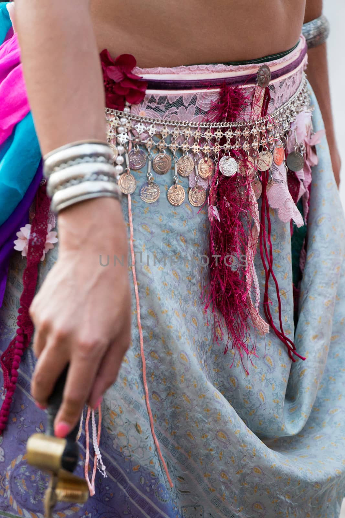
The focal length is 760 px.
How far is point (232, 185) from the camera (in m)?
0.888
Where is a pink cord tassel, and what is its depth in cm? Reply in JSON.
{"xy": [142, 352], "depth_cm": 81.8}
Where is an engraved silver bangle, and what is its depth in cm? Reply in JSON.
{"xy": [77, 174], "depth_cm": 60.2}
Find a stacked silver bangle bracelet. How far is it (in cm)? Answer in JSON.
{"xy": [81, 174], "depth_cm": 60.2}
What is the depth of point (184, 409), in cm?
84.4
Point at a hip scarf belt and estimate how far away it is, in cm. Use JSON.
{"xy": [224, 169], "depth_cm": 87.6}
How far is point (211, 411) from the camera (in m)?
0.844
